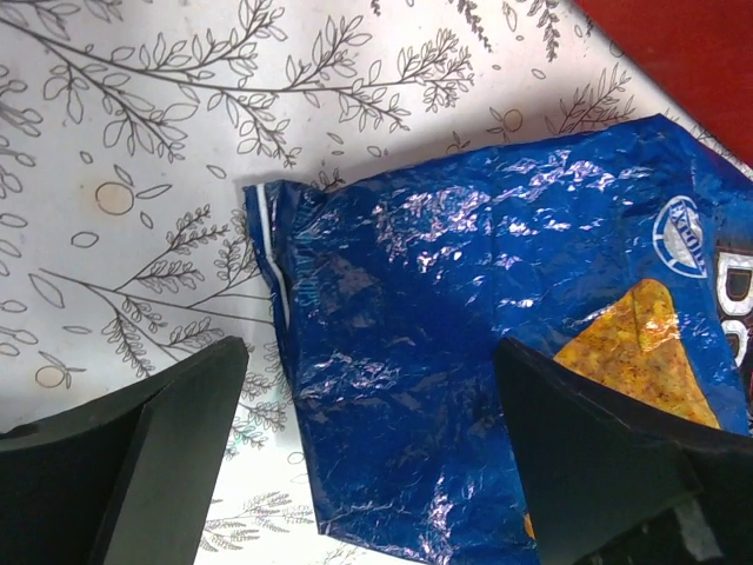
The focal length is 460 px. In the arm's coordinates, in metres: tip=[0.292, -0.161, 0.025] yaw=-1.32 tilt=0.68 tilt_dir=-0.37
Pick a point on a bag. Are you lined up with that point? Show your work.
Bag: at (568, 246)
Where the gripper would land if it went straight down: (368, 346)
Gap right in the image ≈ 0.060 m
Gap up in the image ≈ 0.032 m
Image right, in the arm's axes = (cos(yaw), sin(yaw)) = (cos(-1.32), sin(-1.32)) = (0.248, -0.969)
Image up, in the arm's axes = (-sin(yaw), cos(yaw)) = (0.969, 0.248)
Move = gap right · image right + gap up · image up = 0.060 · (0.248, -0.969) + 0.032 · (0.969, 0.248) = (0.046, -0.050) m
New position = tip + move = (0.292, -0.161) + (0.046, -0.050) = (0.338, -0.211) m
Length of the move = √(0.046² + (-0.050)²) = 0.068 m
Lined up (within 0.02 m)? 0.068 ≥ 0.02, so no
